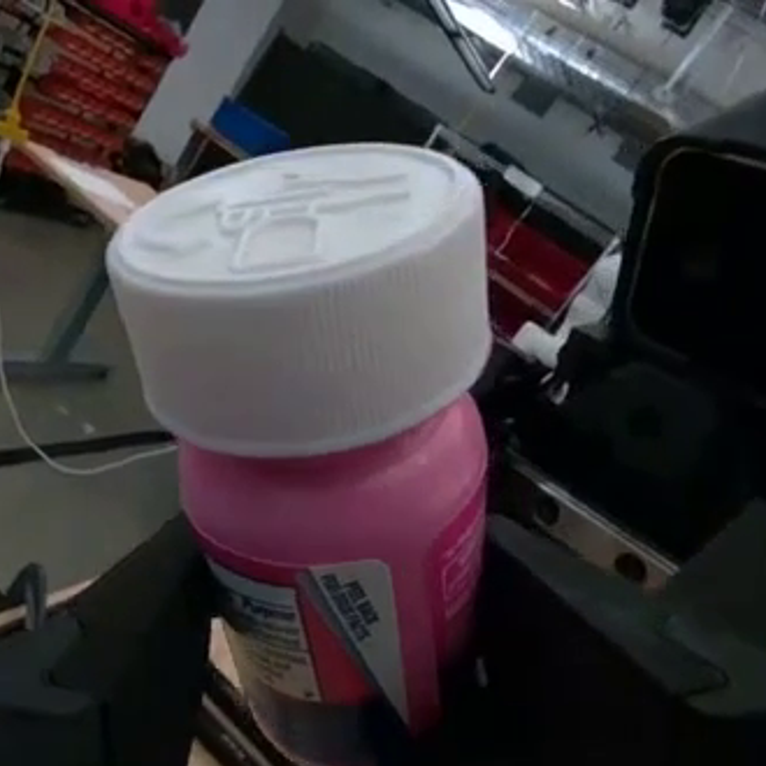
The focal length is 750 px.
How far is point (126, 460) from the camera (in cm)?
277.7
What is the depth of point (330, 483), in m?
0.077
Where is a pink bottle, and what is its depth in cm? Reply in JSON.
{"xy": [300, 282], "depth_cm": 6.5}
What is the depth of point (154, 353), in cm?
7.5
